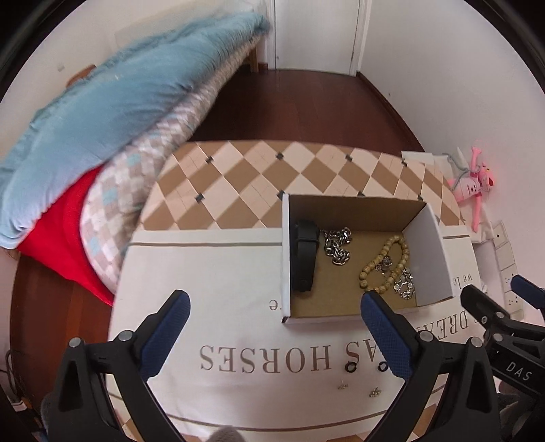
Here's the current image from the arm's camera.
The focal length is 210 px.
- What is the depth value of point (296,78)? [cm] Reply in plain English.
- From the lens, point (296,78) is about 158 centimetres away.
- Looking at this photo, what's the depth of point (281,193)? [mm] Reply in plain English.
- Point (281,193) appears at a camera distance of 302 millimetres.
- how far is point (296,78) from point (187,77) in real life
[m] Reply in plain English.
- Going straight from point (187,77) to point (296,78) covers 1.64 metres.
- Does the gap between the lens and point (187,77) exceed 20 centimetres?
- yes
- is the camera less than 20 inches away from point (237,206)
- yes
